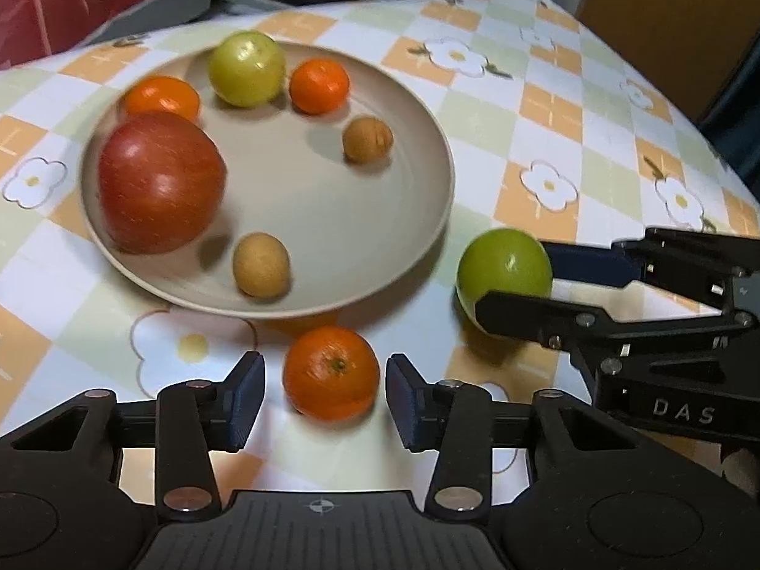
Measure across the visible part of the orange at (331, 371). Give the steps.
Real size ~ 3.7 cm
Opposite edges: (331, 326), (331, 420)
Size in pixels = 420 - 326 = 94 px
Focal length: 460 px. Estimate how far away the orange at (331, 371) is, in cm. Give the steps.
Depth = focal length * real size / size in pixels = 460 * 3.7 / 94 = 18.1 cm
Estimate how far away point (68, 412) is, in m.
0.085
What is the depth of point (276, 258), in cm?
19.5
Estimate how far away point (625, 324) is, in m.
0.131
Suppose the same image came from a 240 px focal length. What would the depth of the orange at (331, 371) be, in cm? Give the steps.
Depth = focal length * real size / size in pixels = 240 * 3.7 / 94 = 9.4 cm
